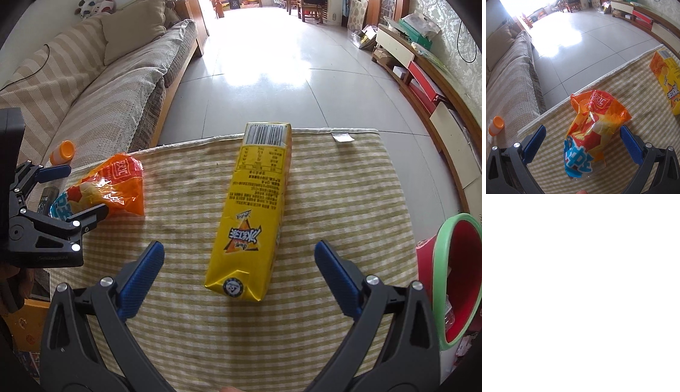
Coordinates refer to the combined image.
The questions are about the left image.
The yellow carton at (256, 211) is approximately 0.039 m in width.
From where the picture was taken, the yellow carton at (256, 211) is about 0.115 m away.
